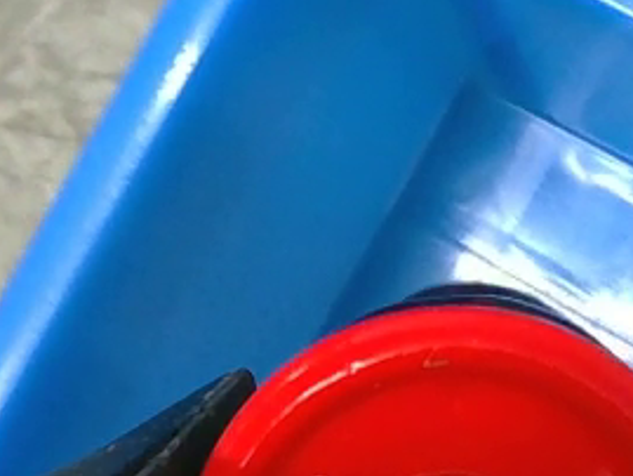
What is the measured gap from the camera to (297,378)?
0.341ft

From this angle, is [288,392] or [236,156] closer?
[288,392]

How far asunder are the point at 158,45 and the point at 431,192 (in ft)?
0.363

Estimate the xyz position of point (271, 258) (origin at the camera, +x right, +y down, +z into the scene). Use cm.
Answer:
(-1.0, 0.5, 21.8)

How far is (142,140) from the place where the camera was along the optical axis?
16.8cm

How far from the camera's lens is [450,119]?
26.1 centimetres

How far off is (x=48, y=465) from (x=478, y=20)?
0.124 m

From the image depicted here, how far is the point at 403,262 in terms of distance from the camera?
0.262 meters

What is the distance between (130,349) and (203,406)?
0.064 m

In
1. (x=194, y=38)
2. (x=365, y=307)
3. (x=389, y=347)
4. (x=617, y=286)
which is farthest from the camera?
(x=365, y=307)

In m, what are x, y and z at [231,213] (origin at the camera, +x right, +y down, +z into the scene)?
(-0.016, -0.005, 0.194)

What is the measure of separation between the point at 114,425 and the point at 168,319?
2.5cm

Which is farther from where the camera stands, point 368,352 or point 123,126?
point 123,126

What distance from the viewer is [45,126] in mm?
316

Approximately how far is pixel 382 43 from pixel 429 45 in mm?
23

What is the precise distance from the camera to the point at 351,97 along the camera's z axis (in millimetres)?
209

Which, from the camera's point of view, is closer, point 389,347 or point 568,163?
point 389,347

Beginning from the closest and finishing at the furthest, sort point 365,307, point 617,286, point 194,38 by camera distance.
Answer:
point 194,38, point 617,286, point 365,307

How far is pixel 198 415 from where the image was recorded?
0.127 m

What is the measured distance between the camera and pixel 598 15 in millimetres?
147

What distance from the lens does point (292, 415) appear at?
0.103m

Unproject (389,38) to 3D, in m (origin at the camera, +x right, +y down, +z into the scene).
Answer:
(0.017, -0.044, 0.209)
